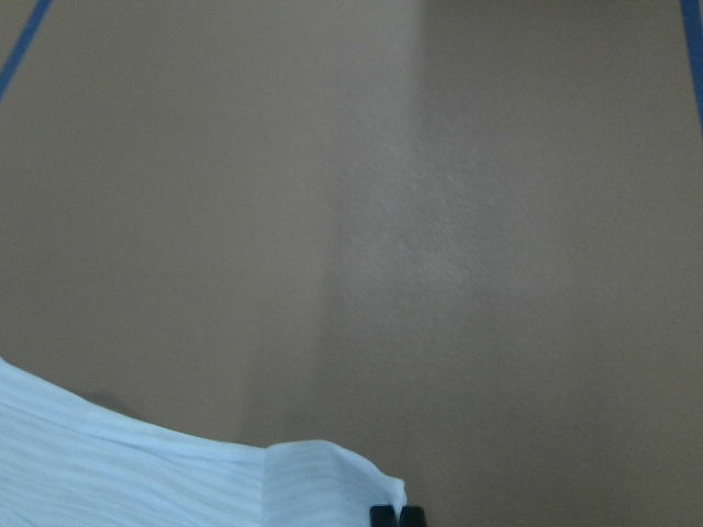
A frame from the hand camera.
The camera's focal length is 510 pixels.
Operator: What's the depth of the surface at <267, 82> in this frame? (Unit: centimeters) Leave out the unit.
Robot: 29.3
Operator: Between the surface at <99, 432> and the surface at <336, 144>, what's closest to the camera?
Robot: surface at <99, 432>
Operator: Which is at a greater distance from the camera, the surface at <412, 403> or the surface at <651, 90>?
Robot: surface at <651, 90>
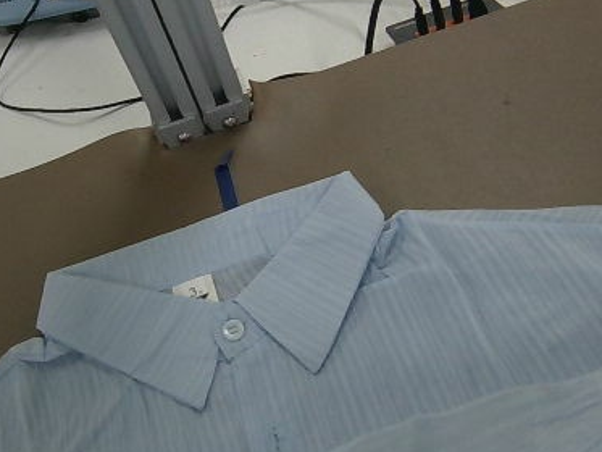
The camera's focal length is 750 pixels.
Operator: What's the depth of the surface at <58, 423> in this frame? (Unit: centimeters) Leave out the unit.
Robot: 41.6
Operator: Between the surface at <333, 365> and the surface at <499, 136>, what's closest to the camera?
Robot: surface at <333, 365>
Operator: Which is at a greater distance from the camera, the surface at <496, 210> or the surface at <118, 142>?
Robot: surface at <118, 142>
